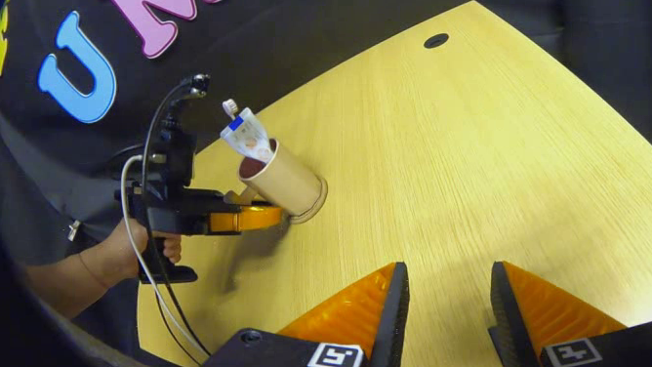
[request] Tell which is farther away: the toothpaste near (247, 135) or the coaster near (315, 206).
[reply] The coaster is further.
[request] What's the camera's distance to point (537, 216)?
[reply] Approximately 247 mm.
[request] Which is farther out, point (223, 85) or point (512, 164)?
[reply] point (223, 85)
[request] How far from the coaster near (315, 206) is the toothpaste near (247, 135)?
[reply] The distance is about 154 mm.
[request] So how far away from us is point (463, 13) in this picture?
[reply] It's roughly 548 mm from the lens.
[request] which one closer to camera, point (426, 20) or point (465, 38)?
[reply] Point (465, 38), it seems.
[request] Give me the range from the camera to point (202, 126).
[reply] Around 919 mm.
